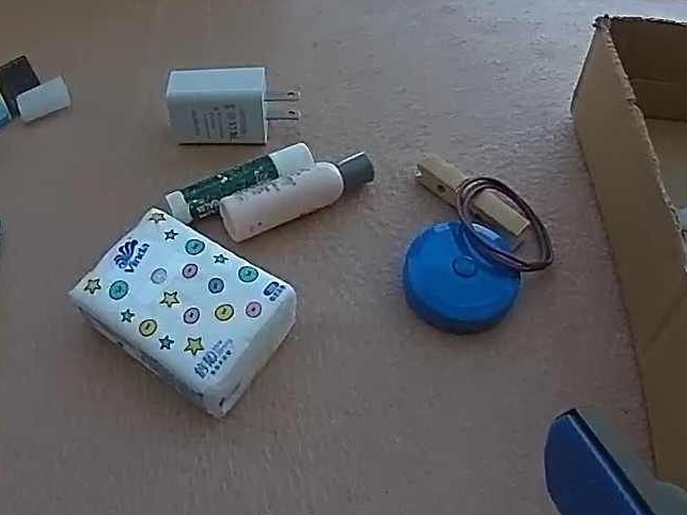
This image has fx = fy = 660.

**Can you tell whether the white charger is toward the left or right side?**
Left

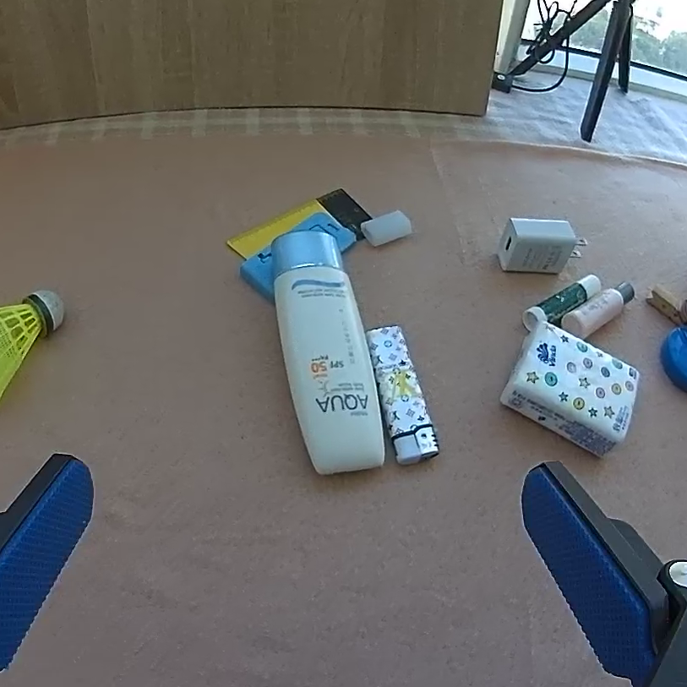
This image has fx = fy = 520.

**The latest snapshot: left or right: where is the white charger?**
Right

